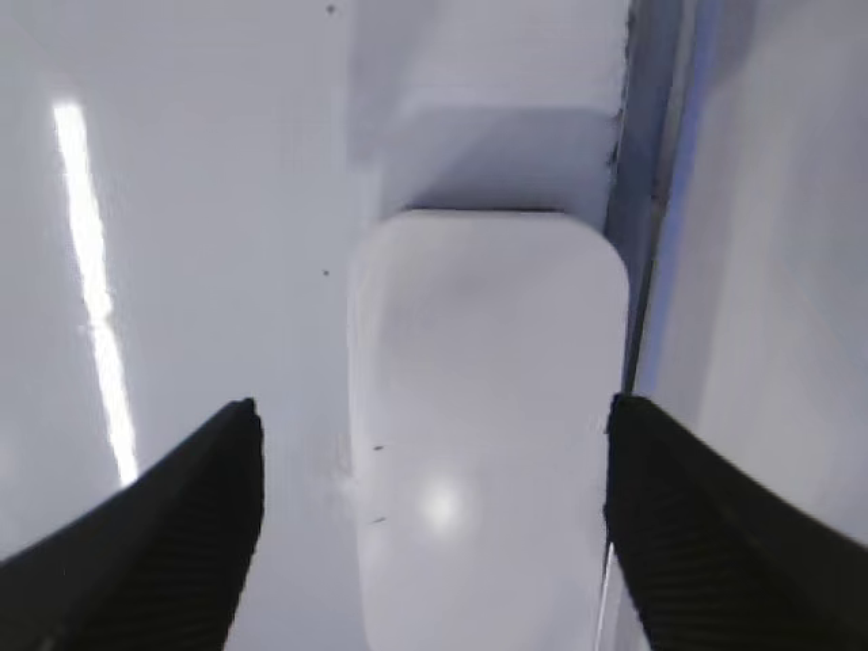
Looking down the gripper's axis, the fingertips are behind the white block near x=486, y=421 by 3 cm.
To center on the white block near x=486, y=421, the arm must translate right.
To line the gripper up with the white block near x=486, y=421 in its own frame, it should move 1 cm right and 2 cm down.
